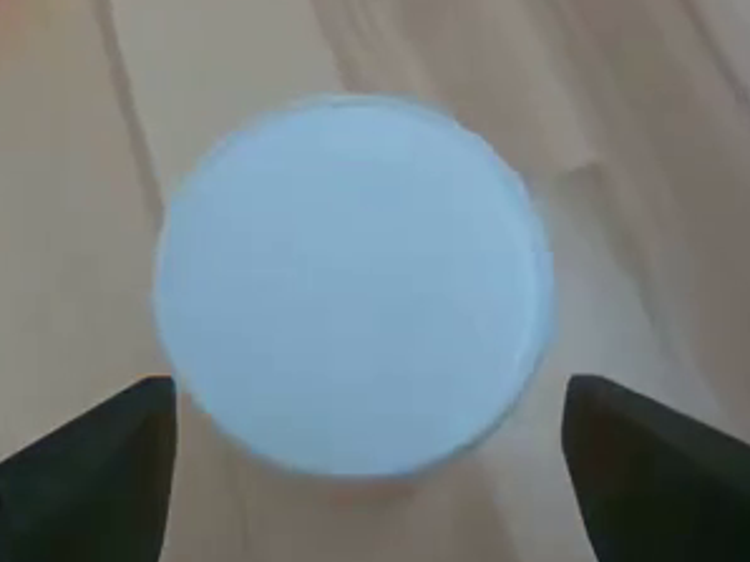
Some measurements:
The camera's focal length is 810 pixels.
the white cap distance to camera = 8.8 centimetres
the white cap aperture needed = 4.3 centimetres
